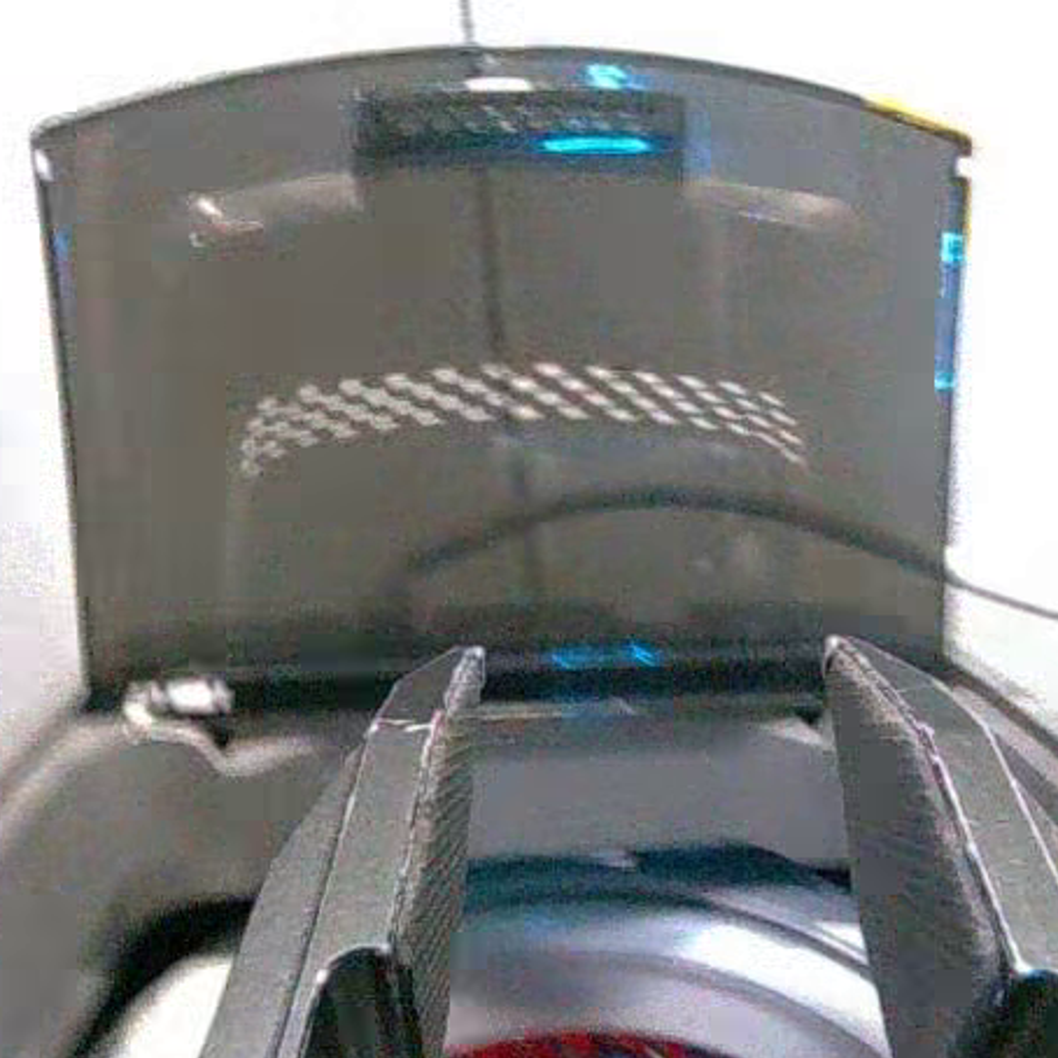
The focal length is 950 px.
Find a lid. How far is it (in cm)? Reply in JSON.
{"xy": [527, 355], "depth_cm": 42.9}
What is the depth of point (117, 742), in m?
0.396
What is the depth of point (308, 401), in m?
0.428
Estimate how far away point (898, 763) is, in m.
0.084
